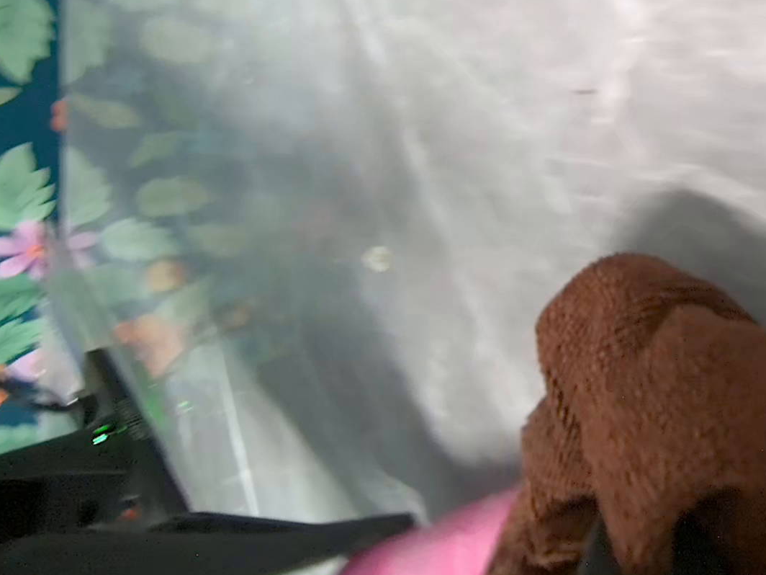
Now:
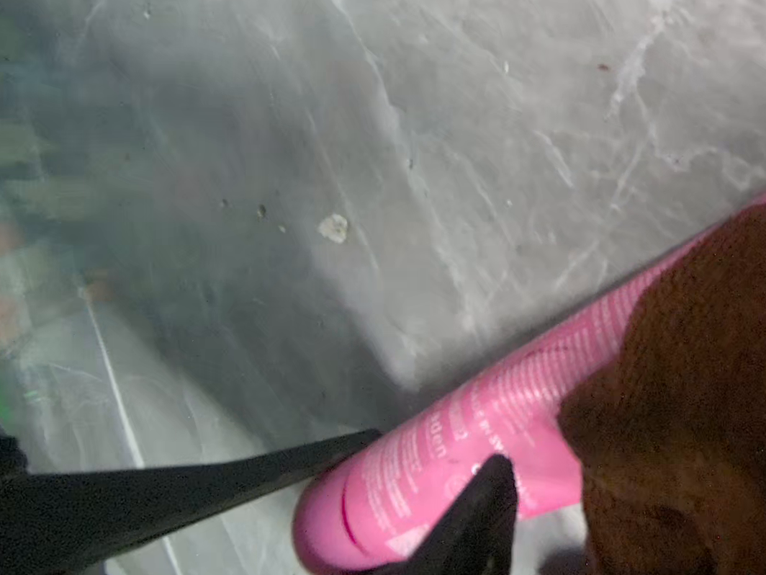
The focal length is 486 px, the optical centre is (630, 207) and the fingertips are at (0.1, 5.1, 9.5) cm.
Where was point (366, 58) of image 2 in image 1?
[398, 102]
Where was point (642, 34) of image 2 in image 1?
[617, 56]
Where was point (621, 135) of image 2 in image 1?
[606, 157]
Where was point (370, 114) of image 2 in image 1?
[402, 153]
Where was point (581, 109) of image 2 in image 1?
[569, 135]
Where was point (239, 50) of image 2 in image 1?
[308, 105]
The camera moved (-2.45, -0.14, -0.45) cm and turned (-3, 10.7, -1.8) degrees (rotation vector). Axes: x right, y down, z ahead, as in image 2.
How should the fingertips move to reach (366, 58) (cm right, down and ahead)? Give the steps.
Same point in image 1: (398, 102)
Lens distortion: small
Without the rotation = (398, 102) rotated by (3, -10.7, 1.8) degrees = (274, 51)
Disparity in x = 274 - 366 = -92 px
Pixels from centre = 274 - 630 = -356 px
Depth = (focal length × move right - pixels from centre × move ahead) / disparity = (486 × (-2.45) - (-356) × (-0.45)) / (-92) = (-1190.7 - 160.2) / (-92) = -1350.9 / (-92) = 14.7 cm
Right of the camera ≈ -8.0 cm
Down from the camera ≈ -4.2 cm
Offset = (right, down, depth) - fingertips = (-8.0, -4.2, 14.7) - (0.1, 5.1, 9.5) = (-8.1, -9.3, 5.2) cm
If I closed now, would that point be between the fingertips? no
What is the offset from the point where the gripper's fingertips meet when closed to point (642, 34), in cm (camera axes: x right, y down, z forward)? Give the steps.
Same point in image 1: (617, 56)
Lens distortion: small
Without the rotation = (617, 56) rotated by (3, -10.7, 1.8) degrees = (529, 22)
Disparity in x = 529 - 642 = -113 px
Pixels from centre = 529 - 630 = -101 px
Depth = (focal length × move right - pixels from centre × move ahead) / disparity = (486 × (-2.45) - (-101) × (-0.45)) / (-113) = (-1190.7 - 45.45) / (-113) = -1236.15 / (-113) = 10.9 cm
Right of the camera ≈ 0.3 cm
Down from the camera ≈ -3.6 cm
Offset = (right, down, depth) - fingertips = (0.3, -3.6, 10.9) - (0.1, 5.1, 9.5) = (0.2, -8.7, 1.4) cm
If I closed now, would that point be between the fingertips? no
